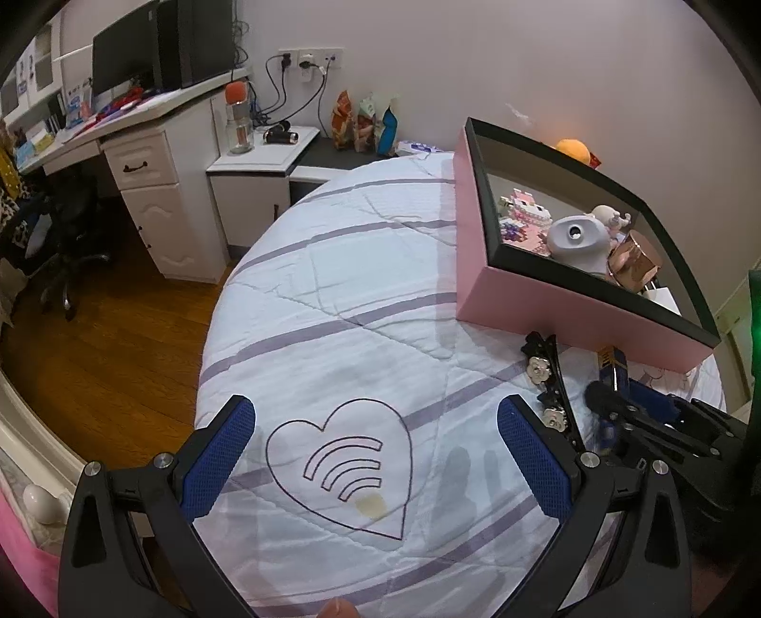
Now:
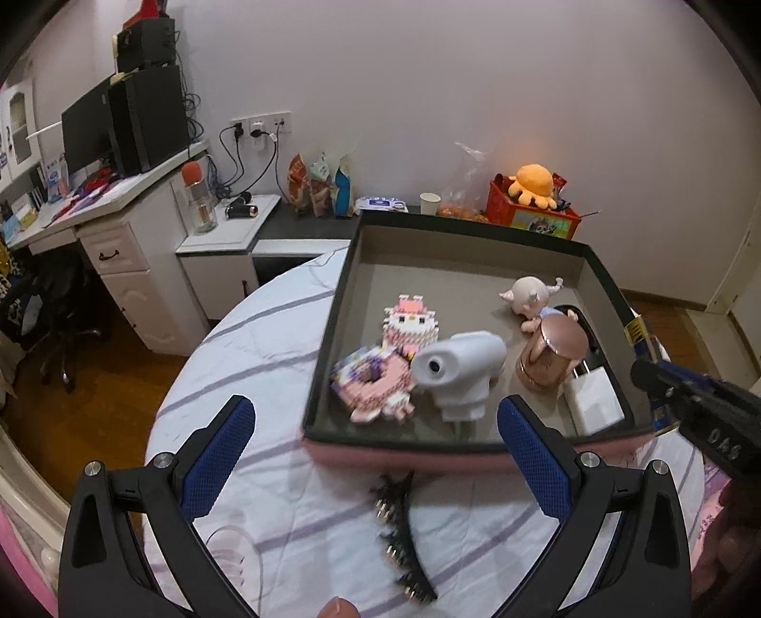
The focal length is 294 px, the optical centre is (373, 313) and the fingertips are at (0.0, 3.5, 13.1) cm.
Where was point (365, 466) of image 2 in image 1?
[521, 319]
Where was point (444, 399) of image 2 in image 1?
[578, 266]
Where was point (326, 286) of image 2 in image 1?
[432, 175]
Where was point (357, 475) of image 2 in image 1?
[504, 335]
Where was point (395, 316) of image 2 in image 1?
[517, 200]
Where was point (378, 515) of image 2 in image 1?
[532, 376]
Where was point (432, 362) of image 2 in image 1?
[573, 228]
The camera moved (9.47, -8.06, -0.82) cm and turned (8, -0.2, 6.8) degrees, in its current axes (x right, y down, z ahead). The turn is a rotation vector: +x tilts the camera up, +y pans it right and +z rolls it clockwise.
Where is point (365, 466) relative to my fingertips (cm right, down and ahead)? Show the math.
Match in image 1: (521, 319)
Lens distortion: too large to triangulate
Estimated depth ~ 16.6 cm
Right of the camera ~ -0.5 cm
Down from the camera ~ 9.6 cm
Offset = (right, down, depth) - fingertips = (-0.5, 9.6, 16.6) - (0.0, 3.5, 13.1) = (-0.5, 6.1, 3.5) cm
Is that point where the fingertips would close? no
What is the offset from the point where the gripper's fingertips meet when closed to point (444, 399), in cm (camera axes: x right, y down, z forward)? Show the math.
Match in image 1: (578, 266)
Lens distortion: too large to triangulate
Estimated depth ~ 17.8 cm
Right of the camera ~ 4.6 cm
Down from the camera ~ 5.5 cm
Offset = (right, down, depth) - fingertips = (4.6, 5.5, 17.8) - (0.0, 3.5, 13.1) = (4.6, 2.0, 4.7) cm
Is that point where the fingertips would close? no
